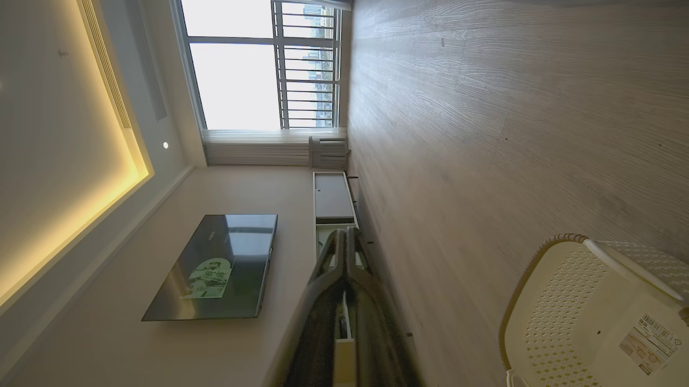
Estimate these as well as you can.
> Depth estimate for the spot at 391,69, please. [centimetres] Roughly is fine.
166 centimetres
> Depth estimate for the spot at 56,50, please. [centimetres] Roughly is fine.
230 centimetres
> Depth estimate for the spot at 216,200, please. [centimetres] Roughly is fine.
316 centimetres
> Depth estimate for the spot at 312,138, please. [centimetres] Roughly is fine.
366 centimetres
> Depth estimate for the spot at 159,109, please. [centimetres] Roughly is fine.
327 centimetres
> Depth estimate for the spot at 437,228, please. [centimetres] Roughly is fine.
110 centimetres
